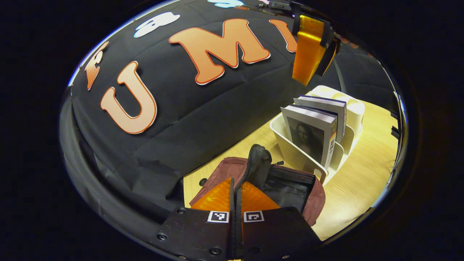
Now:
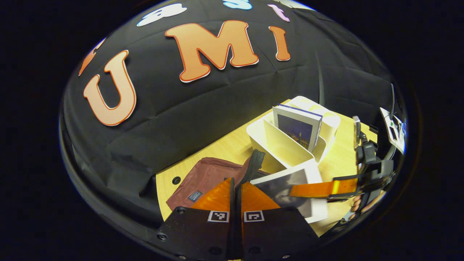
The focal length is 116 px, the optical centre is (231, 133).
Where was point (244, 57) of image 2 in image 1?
[255, 53]
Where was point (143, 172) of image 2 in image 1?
[170, 175]
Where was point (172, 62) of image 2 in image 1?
[184, 67]
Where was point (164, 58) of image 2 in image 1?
[175, 64]
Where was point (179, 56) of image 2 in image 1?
[190, 60]
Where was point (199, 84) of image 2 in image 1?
[216, 85]
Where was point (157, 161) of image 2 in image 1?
[184, 164]
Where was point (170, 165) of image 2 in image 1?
[198, 167]
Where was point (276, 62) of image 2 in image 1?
[288, 54]
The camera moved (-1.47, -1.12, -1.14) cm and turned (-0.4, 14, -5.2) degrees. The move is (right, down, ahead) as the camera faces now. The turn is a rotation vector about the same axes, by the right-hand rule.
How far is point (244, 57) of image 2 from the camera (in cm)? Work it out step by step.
In image 1: (255, 53)
Lens distortion: too large to triangulate
Depth: about 44.2 cm
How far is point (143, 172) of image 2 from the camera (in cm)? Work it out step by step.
In image 1: (170, 175)
Lens distortion: too large to triangulate
Depth: about 50.2 cm
